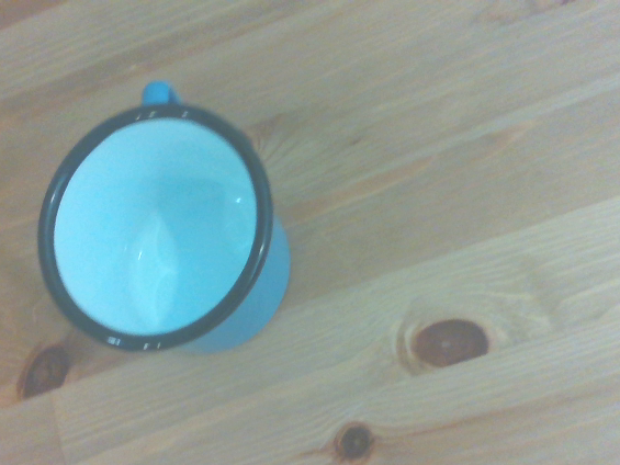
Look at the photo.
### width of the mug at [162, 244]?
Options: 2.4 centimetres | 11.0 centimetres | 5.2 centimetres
11.0 centimetres

